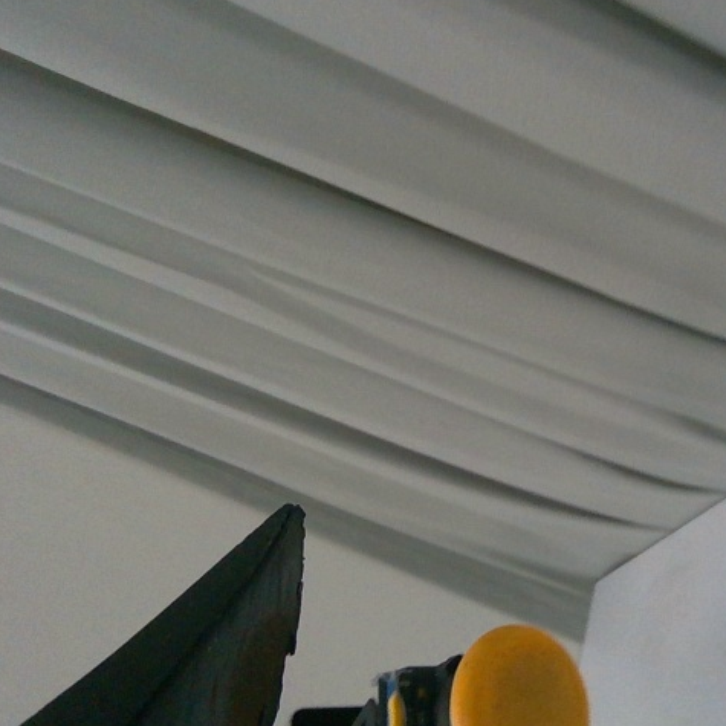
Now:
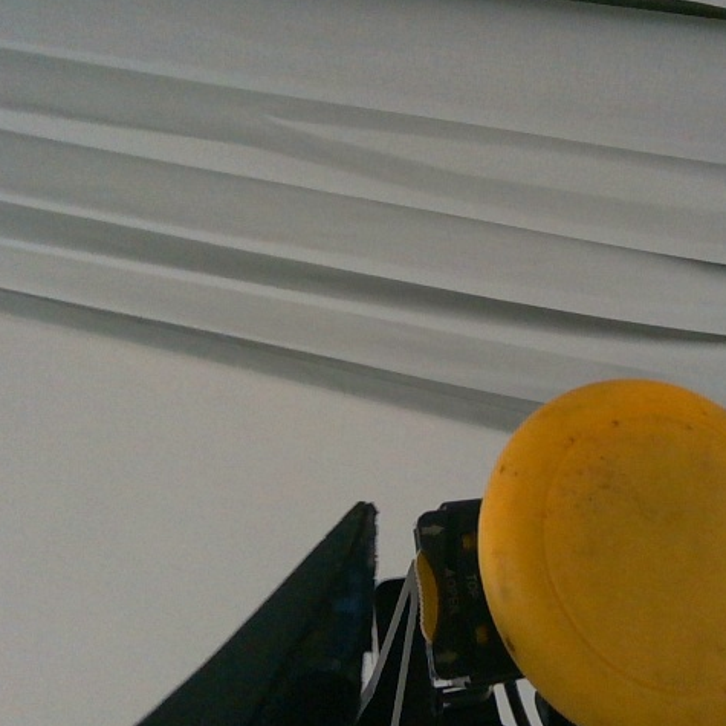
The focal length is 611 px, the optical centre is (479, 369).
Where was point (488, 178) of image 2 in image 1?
[425, 359]
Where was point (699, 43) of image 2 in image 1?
[598, 312]
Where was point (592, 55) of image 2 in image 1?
[522, 302]
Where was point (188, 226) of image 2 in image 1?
[143, 333]
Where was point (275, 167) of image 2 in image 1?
[246, 310]
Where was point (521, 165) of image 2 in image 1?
[454, 357]
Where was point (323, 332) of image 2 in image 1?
[238, 443]
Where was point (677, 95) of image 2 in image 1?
[579, 340]
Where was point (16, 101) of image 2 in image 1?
[27, 209]
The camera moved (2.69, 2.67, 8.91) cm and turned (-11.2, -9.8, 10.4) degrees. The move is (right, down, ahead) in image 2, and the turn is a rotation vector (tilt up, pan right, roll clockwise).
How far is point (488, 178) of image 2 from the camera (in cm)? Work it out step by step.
Same point in image 1: (425, 359)
Lens distortion: small
Corrected for the turn = (425, 359) rotated by (11.2, 9.8, -10.4) degrees = (517, 239)
Parallax in y = 239 - 178 = 61 px
Pixels from centre = 239 - 369 = -130 px
Depth = (focal length × move down - pixels from centre × move ahead) / parallax = (611 × 2.67 - (-130) × 8.91) / 61 = (1631.37 - (-1158.3)) / 61 = 2789.67 / 61 = 45.7 cm
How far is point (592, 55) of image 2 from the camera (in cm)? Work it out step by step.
Same point in image 1: (522, 302)
Lens distortion: small
Corrected for the turn = (522, 302) rotated by (11.2, 9.8, -10.4) degrees = (608, 157)
Parallax in y = 157 - 55 = 102 px
Pixels from centre = 157 - 369 = -212 px
Depth = (focal length × move down - pixels from centre × move ahead) / parallax = (611 × 2.67 - (-212) × 8.91) / 102 = (1631.37 - (-1888.92)) / 102 = 3520.29 / 102 = 34.5 cm
